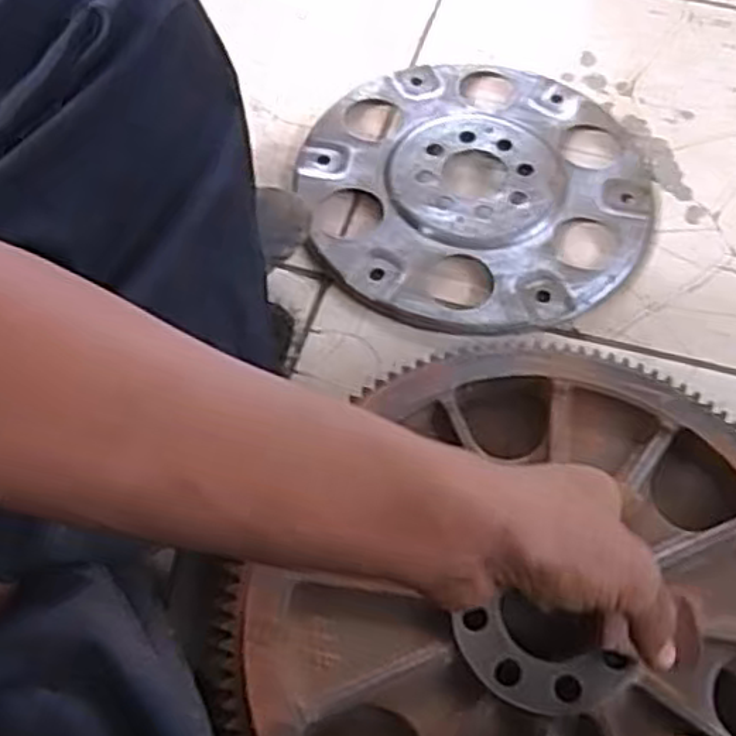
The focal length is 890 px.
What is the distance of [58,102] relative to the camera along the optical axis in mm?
429

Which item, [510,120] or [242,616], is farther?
[510,120]

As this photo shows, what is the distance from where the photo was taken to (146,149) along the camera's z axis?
46.3cm

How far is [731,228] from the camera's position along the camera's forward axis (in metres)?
0.643

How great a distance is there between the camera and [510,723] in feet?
1.435

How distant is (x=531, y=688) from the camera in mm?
442

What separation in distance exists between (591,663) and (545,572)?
0.434 feet

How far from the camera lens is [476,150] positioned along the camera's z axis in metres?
0.677

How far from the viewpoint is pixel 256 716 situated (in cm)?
44.2

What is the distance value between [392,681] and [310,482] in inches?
7.37

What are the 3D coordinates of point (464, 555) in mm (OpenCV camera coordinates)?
(36, 68, 333)

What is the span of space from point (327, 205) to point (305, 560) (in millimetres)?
375

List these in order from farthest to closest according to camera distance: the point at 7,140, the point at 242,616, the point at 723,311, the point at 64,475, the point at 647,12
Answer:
the point at 647,12
the point at 723,311
the point at 242,616
the point at 7,140
the point at 64,475

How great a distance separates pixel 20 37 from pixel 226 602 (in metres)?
0.294

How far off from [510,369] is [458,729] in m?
0.199

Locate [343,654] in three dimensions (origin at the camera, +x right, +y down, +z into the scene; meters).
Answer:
(-0.011, 0.142, 0.465)

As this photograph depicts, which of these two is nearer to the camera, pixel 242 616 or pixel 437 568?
pixel 437 568

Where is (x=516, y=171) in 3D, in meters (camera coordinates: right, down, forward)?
(0.114, -0.151, 0.667)

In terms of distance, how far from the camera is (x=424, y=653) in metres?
0.461

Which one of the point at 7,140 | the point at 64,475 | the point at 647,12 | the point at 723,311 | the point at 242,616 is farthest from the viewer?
the point at 647,12

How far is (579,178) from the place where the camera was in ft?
2.184

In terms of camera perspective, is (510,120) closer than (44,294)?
No

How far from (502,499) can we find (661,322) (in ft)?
1.053
